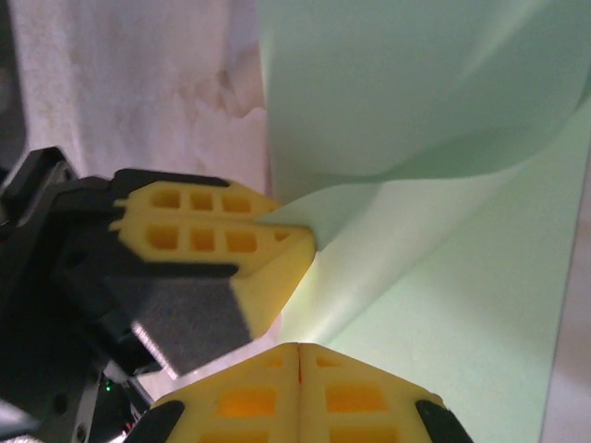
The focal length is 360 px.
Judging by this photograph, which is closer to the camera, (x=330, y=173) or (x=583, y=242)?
(x=583, y=242)

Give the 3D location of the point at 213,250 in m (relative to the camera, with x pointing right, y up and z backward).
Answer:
(-0.026, -0.008, -0.114)

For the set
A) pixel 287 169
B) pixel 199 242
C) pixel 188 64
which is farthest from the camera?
pixel 188 64

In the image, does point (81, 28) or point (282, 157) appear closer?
point (282, 157)

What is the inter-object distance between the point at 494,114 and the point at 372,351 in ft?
0.282

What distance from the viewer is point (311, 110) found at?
0.124 meters

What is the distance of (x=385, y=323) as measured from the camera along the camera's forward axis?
12.2 centimetres

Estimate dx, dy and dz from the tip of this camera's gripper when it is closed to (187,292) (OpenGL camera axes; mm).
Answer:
(-31, 17, -8)

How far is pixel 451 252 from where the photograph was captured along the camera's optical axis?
10.0 cm

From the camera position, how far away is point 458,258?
99 mm

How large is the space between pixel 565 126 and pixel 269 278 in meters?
0.084

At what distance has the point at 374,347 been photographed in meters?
0.128

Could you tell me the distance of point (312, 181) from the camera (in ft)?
0.432

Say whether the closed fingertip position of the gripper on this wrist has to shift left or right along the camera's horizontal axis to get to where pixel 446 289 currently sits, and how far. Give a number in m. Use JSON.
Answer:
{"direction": "right", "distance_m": 0.043}

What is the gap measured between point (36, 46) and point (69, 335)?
38.7cm

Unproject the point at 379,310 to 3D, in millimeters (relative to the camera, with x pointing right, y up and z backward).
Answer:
(28, -29, -123)

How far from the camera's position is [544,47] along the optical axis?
75 millimetres

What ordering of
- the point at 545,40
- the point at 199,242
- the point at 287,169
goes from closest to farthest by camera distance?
the point at 545,40
the point at 199,242
the point at 287,169

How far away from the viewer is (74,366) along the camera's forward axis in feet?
0.342

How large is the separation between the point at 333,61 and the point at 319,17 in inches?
0.57

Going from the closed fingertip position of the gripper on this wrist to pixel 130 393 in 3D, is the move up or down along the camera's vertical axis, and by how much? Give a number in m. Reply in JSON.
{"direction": "down", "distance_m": 0.150}

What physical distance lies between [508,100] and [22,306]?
0.125 meters

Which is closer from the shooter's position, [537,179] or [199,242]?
[537,179]

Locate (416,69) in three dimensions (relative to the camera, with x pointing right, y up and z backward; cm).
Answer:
(3.2, 4.1, -9.5)

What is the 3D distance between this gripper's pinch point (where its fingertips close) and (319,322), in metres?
0.050

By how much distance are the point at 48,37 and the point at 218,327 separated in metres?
0.355

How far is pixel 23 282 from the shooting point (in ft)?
0.296
